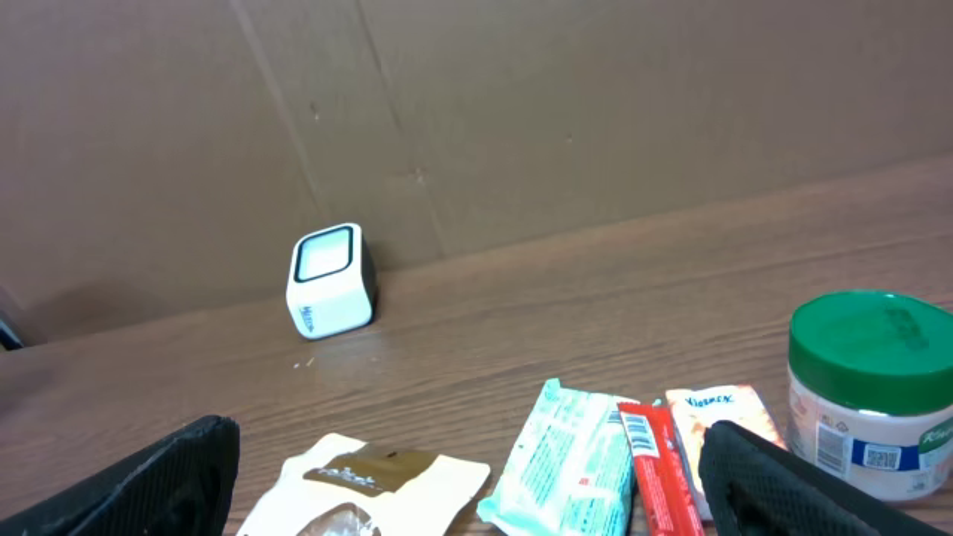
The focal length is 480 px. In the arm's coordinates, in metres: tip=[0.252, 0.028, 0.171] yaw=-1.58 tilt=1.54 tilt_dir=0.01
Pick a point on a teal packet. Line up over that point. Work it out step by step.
Teal packet: at (568, 478)
Where the gripper would land: below the image
Error right in the image ≈ 0.008 m
Error up in the image ≈ 0.119 m
Image right, in the arm's axes = (cos(yaw), sin(yaw)) = (cos(-1.58), sin(-1.58)) = (-0.009, -1.000)
Image up, in the arm's axes = (-sin(yaw), cos(yaw)) = (1.000, -0.009)
Move = error right · image right + error up · image up = 0.008 · (-0.009, -1.000) + 0.119 · (1.000, -0.009) = (0.119, -0.009) m
New position = tip + move = (0.252, 0.028) + (0.119, -0.009) = (0.371, 0.019) m
Distance to move = √(0.119² + (-0.009)²) = 0.119 m
Lined up to begin with (within 0.02 m)? 0.119 ≥ 0.02, so no
